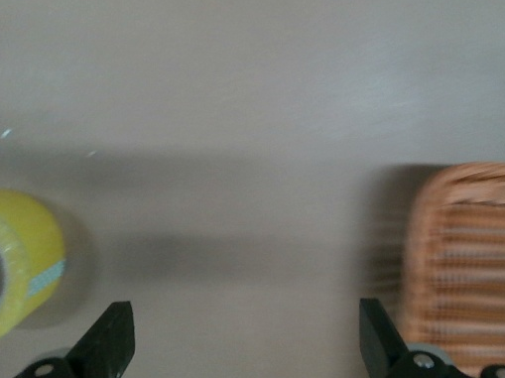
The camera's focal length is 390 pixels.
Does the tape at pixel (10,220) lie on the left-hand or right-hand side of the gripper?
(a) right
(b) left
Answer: (b)
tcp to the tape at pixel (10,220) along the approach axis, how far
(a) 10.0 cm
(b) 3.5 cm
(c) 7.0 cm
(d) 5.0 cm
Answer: (a)
